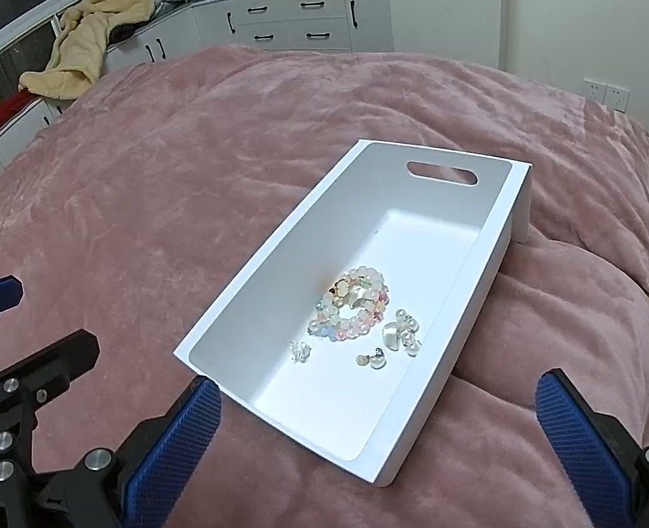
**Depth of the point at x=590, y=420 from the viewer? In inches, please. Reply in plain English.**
The range from the camera to the point at x=590, y=420 is 2.9 in.

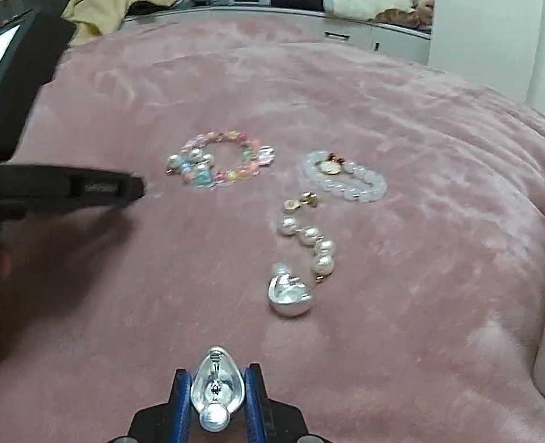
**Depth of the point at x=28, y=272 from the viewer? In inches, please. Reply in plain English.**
The range from the camera to the point at x=28, y=272 is 6.9 in.

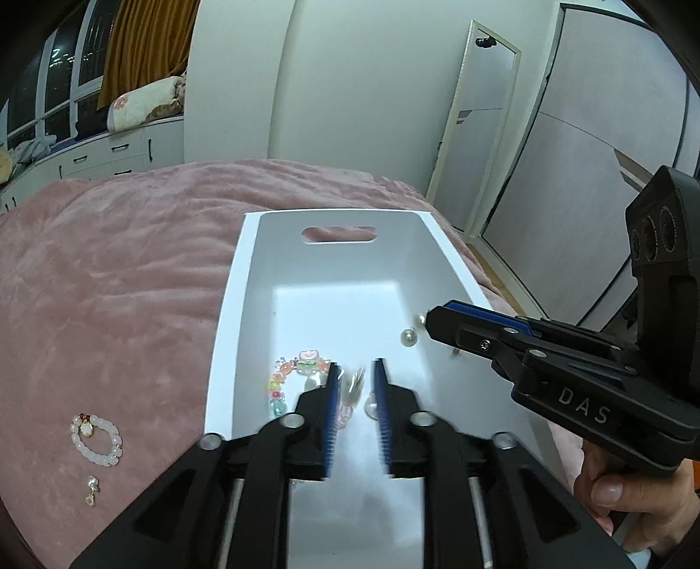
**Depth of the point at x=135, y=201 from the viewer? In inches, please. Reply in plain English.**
The range from the camera to the point at x=135, y=201 is 14.5 in.

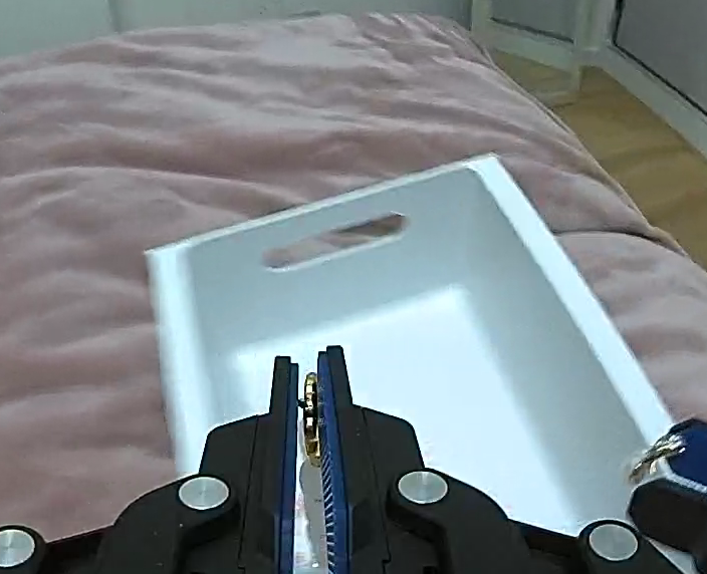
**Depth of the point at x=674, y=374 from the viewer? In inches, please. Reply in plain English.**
The range from the camera to the point at x=674, y=374 is 12.6 in.

